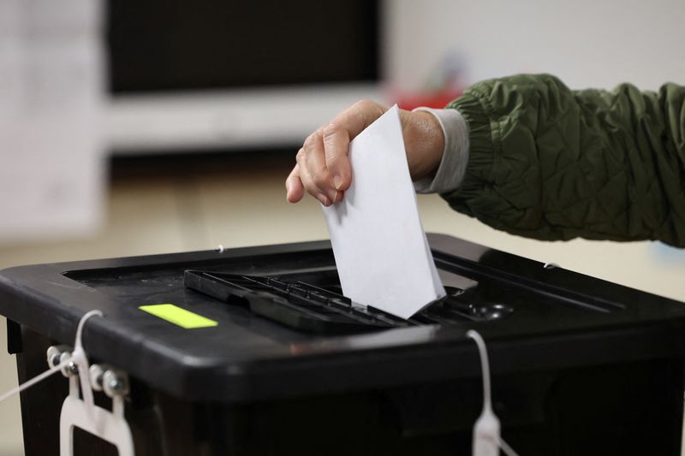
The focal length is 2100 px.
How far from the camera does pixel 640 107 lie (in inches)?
79.9

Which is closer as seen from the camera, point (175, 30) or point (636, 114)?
point (636, 114)

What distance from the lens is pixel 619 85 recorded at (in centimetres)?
211

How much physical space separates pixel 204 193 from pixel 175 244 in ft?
2.18

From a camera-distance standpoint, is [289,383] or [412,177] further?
[412,177]

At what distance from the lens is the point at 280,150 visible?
5.79 metres

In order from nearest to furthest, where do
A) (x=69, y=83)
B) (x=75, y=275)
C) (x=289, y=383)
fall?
(x=289, y=383) < (x=75, y=275) < (x=69, y=83)

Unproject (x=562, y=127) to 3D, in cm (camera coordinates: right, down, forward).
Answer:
(20, -9, 193)

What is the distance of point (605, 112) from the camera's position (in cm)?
201

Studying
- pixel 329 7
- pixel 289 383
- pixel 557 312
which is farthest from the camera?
pixel 329 7

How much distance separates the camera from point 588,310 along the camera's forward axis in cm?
138

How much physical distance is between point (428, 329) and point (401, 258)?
233 mm

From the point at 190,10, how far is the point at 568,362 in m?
4.43

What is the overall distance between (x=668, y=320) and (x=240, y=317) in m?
0.26

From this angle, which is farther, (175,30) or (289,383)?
(175,30)

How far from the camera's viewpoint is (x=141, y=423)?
4.16ft

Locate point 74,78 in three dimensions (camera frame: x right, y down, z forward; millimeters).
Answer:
(-633, -354, 4969)

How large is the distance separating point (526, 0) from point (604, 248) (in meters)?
1.21

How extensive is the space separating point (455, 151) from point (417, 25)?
4386 millimetres

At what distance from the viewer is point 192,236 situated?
4848 millimetres

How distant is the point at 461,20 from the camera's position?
5883 mm

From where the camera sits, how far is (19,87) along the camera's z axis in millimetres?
4941

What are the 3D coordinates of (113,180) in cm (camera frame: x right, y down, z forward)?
(-59, -12, 544)
